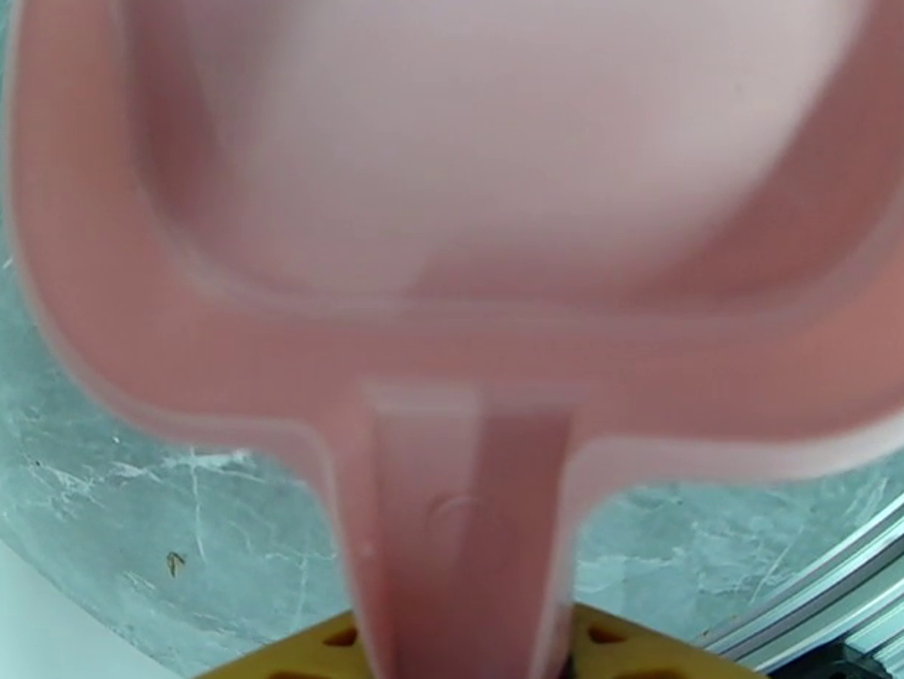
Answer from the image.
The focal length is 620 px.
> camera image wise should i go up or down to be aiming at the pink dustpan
Head up to aim at the pink dustpan.
